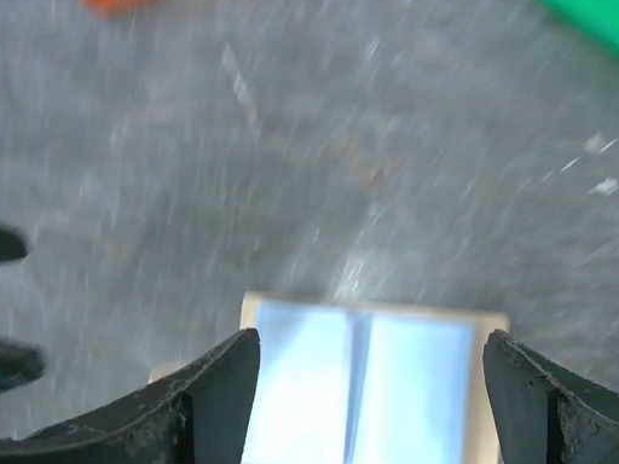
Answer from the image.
How far must you still advance to be level with the holder at column 372, row 398? Reply in plain English. -> Looks like 0.039 m.
